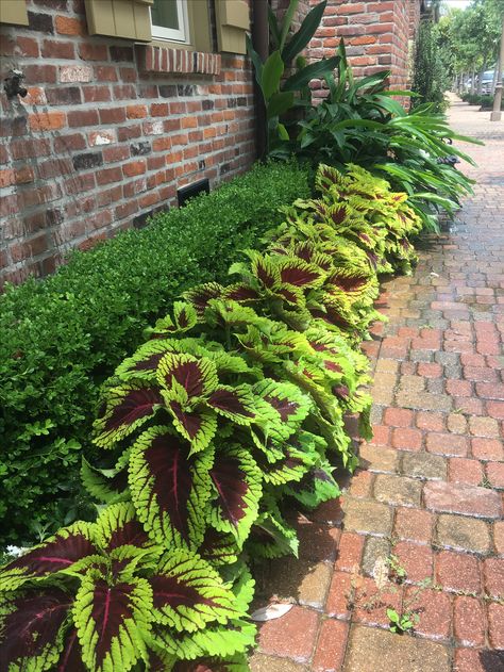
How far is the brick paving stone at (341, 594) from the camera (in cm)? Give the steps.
Edges: (343, 572), (337, 616)
True span ≈ 14.3 cm
Span in the image = √((343 - 337)² + (616 - 572)²) = 44 px
Focal length ≈ 550 px
Distance = focal length × true span / span in the image = 550 × 14.3 / 44 = 178.8 cm
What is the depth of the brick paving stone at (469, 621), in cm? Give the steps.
Edges: (469, 596), (469, 646)
True span ≈ 14.9 cm
Span in the image = 646 - 596 = 50 px
Distance = focal length × true span / span in the image = 550 × 14.9 / 50 = 163.9 cm
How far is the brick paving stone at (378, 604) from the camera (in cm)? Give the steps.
Edges: (351, 598), (401, 610)
True span ≈ 16.1 cm
Span in the image = √((401 - 351)² + (610 - 598)²) = 51 px
Distance = focal length × true span / span in the image = 550 × 16.1 / 51 = 173.6 cm
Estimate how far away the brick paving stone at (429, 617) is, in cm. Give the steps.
Edges: (430, 589), (430, 638)
True span ≈ 15.3 cm
Span in the image = 638 - 589 = 49 px
Distance = focal length × true span / span in the image = 550 × 15.3 / 49 = 171.7 cm
